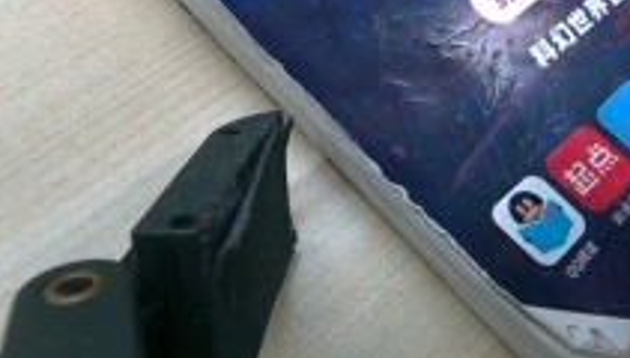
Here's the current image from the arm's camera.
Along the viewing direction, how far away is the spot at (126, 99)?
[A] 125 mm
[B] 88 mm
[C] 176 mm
[A]
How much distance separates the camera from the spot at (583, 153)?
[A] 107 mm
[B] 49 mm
[A]
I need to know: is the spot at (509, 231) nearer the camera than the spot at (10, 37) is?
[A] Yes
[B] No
[A]
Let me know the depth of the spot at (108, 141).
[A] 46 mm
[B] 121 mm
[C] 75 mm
[B]
